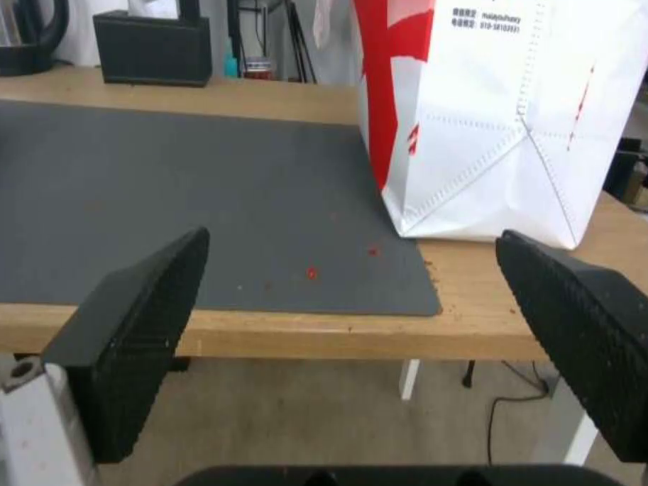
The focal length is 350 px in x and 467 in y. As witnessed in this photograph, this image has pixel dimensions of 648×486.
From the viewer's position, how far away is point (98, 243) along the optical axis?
0.308 metres

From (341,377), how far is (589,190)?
3.532ft

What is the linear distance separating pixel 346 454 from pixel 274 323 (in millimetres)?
939

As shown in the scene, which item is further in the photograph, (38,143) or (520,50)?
(38,143)

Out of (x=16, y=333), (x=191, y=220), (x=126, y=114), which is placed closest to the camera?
(x=16, y=333)

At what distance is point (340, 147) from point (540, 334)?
45.3 centimetres

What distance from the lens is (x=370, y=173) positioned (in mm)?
466

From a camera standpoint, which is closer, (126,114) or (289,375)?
(126,114)

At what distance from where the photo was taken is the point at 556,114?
0.972 feet

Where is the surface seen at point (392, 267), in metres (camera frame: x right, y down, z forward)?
(0.062, 0.016, 0.313)

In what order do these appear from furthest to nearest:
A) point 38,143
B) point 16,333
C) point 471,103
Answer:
1. point 38,143
2. point 471,103
3. point 16,333

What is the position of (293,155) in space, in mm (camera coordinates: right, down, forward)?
(-44, -95, 497)

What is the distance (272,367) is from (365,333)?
1.078 meters

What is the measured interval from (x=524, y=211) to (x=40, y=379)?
1.196ft

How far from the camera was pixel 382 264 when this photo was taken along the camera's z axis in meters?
0.314

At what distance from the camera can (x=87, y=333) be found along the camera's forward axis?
70 millimetres

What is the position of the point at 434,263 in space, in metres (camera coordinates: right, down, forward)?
(0.103, 0.014, 0.322)

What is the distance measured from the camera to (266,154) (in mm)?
493

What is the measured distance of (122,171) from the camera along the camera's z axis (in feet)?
1.368

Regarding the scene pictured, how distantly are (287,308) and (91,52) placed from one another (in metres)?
0.817

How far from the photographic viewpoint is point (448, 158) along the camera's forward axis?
0.315 m

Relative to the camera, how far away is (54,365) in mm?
63

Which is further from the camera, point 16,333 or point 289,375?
point 289,375
